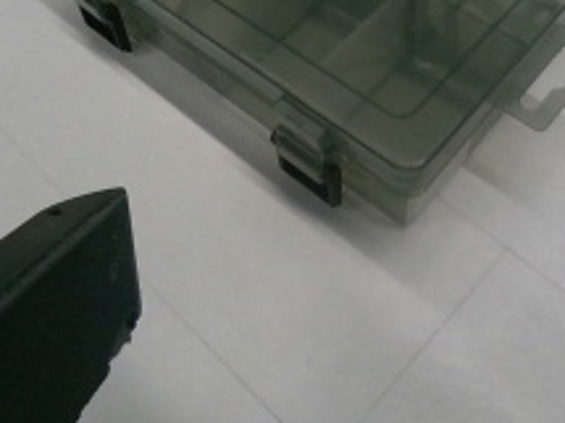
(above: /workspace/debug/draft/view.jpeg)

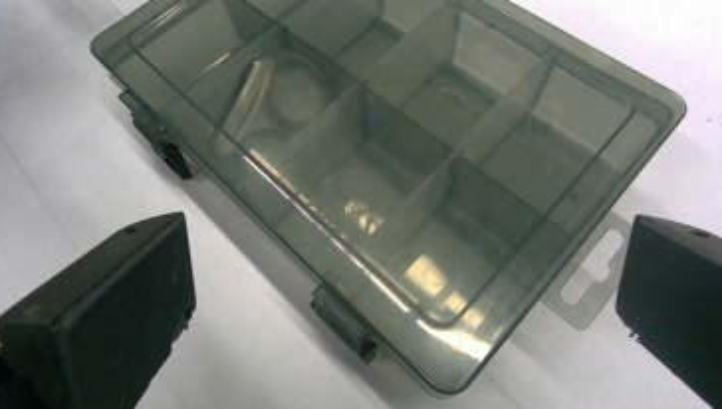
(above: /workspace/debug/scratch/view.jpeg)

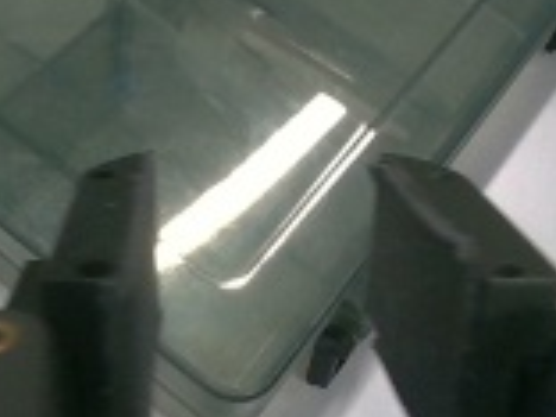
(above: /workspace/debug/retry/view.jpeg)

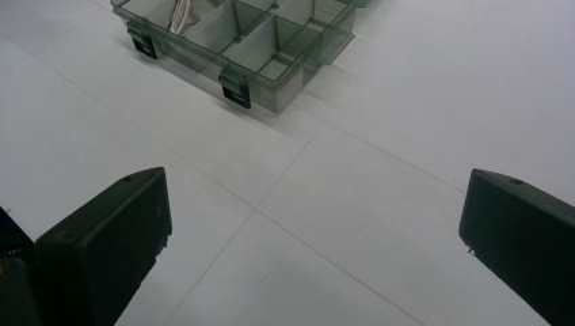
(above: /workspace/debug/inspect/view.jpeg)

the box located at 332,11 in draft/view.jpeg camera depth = 24 centimetres
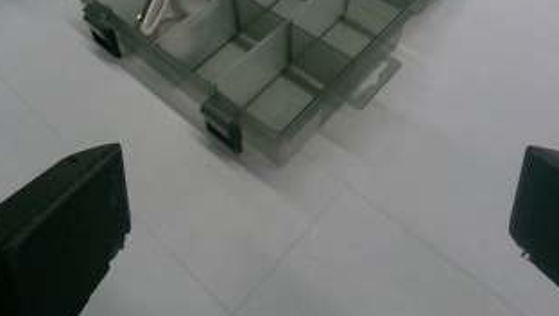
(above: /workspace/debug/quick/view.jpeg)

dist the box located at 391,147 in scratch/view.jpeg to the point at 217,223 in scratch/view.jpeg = 9 centimetres
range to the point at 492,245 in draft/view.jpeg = 19 centimetres
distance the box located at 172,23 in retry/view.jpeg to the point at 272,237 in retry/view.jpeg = 5 centimetres
